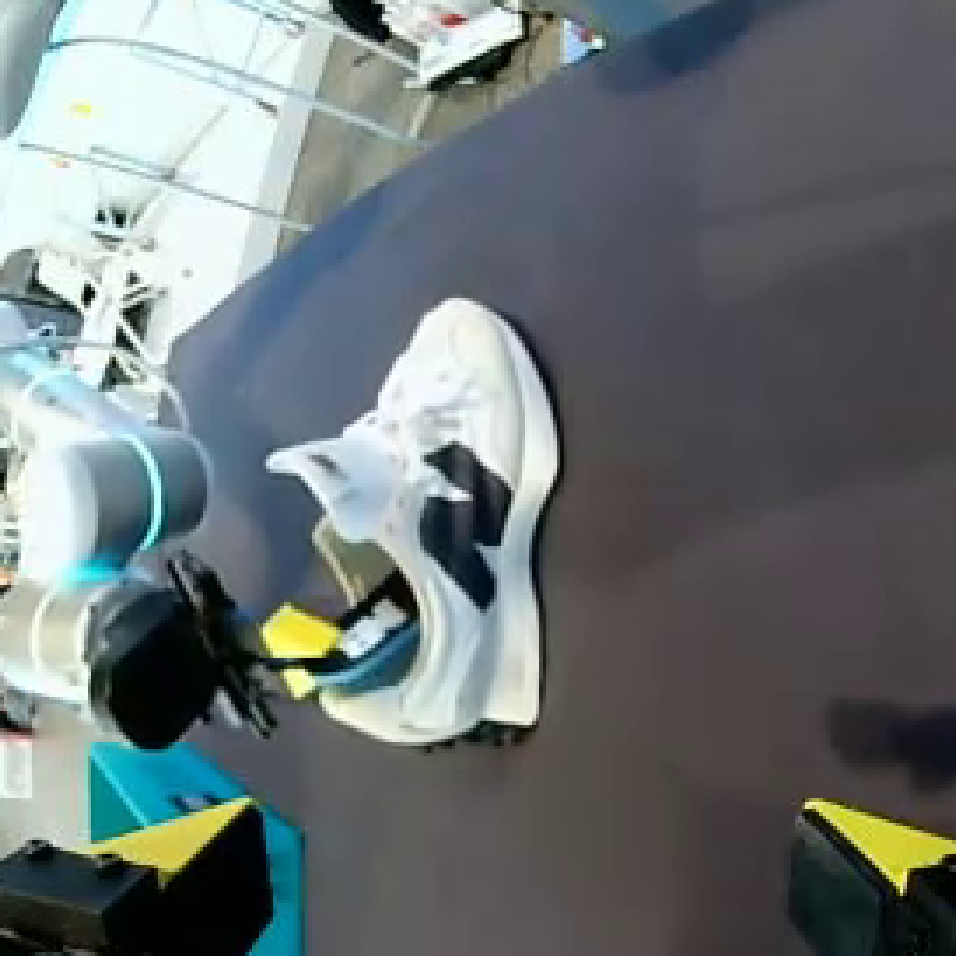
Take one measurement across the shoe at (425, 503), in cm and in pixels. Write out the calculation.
True size: about 22.4 cm
Endpoints: (394, 367), (477, 725)
Size in pixels = sqrt((477 - 394)^2 + (725 - 367)^2) = 367 px
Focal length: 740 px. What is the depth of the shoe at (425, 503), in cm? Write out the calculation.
Distance = focal length * true size / size in pixels = 740 * 22.4 / 367 = 45.2 cm
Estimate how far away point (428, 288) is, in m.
0.592
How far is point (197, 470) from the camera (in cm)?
56.1
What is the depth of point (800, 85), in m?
0.358
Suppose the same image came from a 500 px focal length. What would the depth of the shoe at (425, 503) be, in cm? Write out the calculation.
Distance = focal length * true size / size in pixels = 500 * 22.4 / 367 = 30.5 cm
